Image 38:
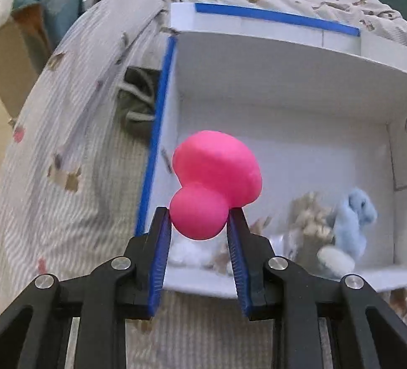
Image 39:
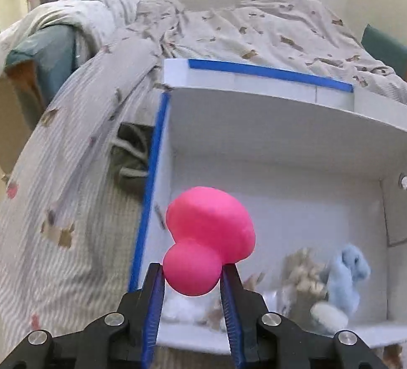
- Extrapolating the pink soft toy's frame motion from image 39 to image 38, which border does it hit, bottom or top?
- Top
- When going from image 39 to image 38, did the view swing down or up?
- Down
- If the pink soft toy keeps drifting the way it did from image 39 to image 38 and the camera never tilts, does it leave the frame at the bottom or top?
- Top
